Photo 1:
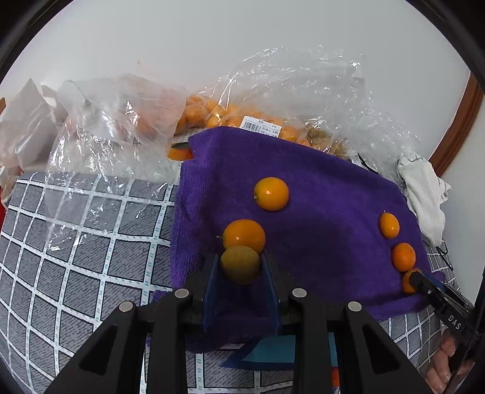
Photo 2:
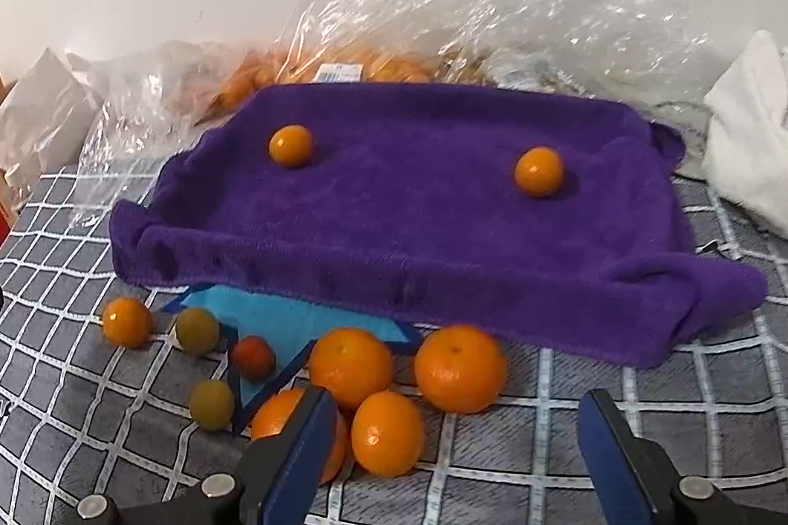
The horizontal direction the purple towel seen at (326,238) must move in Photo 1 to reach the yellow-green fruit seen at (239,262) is left.
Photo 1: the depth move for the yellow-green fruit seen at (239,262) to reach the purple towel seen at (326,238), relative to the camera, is farther
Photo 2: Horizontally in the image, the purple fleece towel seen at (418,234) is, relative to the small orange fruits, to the left.
